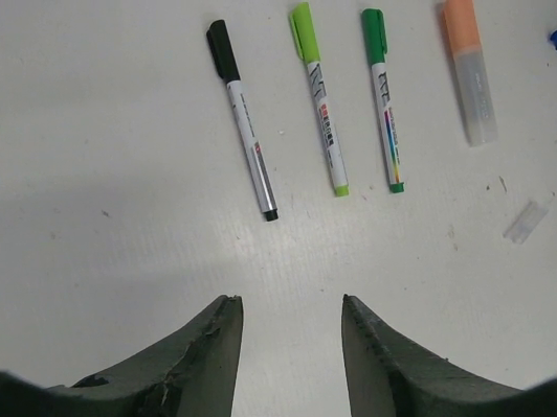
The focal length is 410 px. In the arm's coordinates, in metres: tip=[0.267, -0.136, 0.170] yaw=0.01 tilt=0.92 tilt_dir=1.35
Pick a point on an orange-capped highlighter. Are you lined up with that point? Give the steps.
Orange-capped highlighter: at (468, 68)
Going straight down, the gripper lands at: (231, 281)
Gap right in the picture: about 0.185 m
Gap up in the picture: about 0.169 m
Picture right, in the arm's axes = (cos(yaw), sin(yaw)) = (cos(0.01), sin(0.01)) = (1.000, 0.010)
Picture up, in the arm's axes = (-sin(yaw), cos(yaw)) = (-0.010, 1.000)
Move = gap right * picture right + gap up * picture up = 0.185 * (1.000, 0.010) + 0.169 * (-0.010, 1.000) = (0.183, 0.171) m
New position = tip + move = (0.267, -0.136) + (0.183, 0.171) = (0.450, 0.035) m
Length of the move = sqrt(0.183^2 + 0.171^2) = 0.250 m
Lined up (within 0.02 m)? 0.250 >= 0.02, so no
